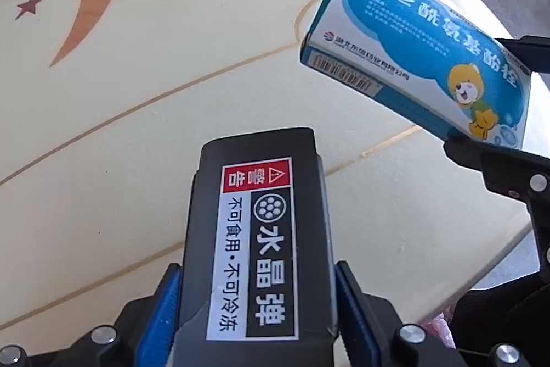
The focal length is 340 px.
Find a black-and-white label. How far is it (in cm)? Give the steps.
Pixel: (255, 240)
Opposite edges: (215, 249), (295, 249)
Apparent size = 295 - 215 = 80 px
Real size ≈ 2.7 cm
Depth = focal length * real size / apparent size = 340 * 2.7 / 80 = 11.5 cm
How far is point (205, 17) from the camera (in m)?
0.245
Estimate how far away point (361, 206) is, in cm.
21.0
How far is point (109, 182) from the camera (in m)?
0.205
